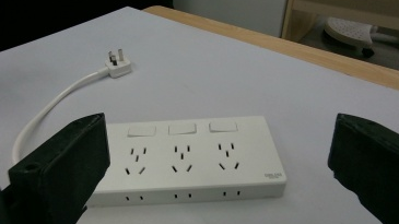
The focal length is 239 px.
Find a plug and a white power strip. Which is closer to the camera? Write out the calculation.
Plug: at (117, 65), depth ≈ 37.7 cm
White power strip: at (195, 158), depth ≈ 22.8 cm
Comparison: 22.8 < 37.7
Answer: white power strip
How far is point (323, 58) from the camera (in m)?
0.439
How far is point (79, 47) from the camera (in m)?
0.471
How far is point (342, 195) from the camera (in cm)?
21.8
